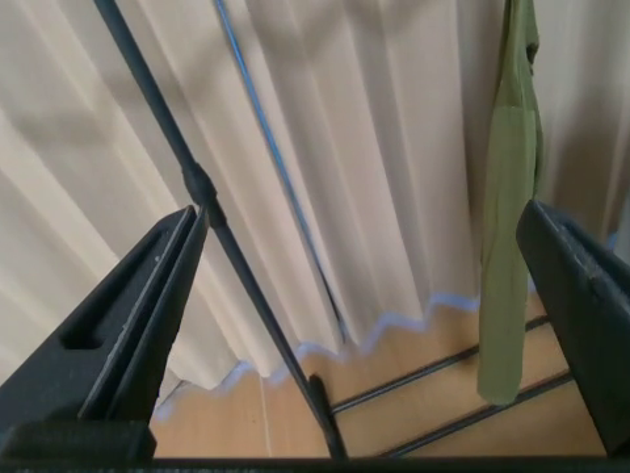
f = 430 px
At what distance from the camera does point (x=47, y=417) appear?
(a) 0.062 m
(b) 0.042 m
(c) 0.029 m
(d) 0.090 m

d

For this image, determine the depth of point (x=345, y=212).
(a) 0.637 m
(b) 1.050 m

b

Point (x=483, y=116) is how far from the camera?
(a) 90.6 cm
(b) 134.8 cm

a

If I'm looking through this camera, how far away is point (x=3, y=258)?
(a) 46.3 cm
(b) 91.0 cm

b

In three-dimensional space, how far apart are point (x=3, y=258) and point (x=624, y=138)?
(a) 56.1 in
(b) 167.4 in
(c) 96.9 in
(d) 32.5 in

a

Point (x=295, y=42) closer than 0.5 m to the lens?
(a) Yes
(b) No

b

